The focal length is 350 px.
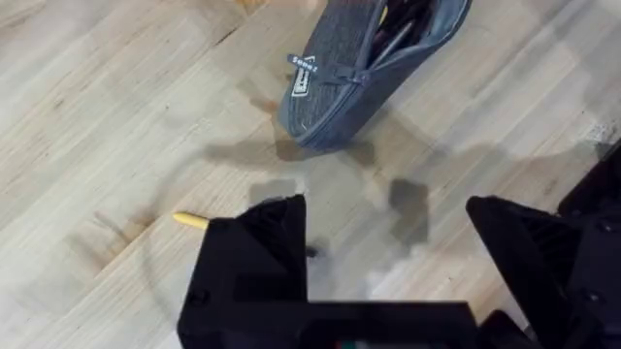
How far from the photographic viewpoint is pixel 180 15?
359 millimetres

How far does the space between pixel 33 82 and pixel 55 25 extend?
0.06 meters

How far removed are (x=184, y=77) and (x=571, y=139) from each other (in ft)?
1.41

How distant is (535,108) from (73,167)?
0.49 m

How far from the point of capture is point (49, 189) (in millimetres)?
341

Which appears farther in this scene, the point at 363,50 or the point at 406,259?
the point at 406,259

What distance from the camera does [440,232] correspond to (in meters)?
0.38

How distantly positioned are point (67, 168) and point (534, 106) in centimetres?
49.7

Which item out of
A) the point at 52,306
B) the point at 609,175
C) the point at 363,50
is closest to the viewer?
the point at 363,50

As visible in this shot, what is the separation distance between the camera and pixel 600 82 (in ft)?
1.33

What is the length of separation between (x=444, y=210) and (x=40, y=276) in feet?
1.35

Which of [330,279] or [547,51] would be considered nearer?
[330,279]

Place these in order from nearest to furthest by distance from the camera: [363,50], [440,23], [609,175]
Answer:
[363,50], [440,23], [609,175]

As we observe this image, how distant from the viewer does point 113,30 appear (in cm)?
35.2

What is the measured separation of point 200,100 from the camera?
0.36 metres

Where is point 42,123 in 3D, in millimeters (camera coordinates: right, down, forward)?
(-258, -53, 343)

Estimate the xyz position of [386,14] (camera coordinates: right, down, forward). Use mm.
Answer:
(78, -162, 348)

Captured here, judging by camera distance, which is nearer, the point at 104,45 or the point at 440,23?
the point at 440,23

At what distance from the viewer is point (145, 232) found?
13.74 inches

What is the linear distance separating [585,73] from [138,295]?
0.54 metres

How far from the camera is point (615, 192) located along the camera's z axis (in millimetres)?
386

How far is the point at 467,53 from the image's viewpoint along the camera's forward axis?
0.39 metres

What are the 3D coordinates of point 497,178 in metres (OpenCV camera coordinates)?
(0.209, 0.001, 0.390)
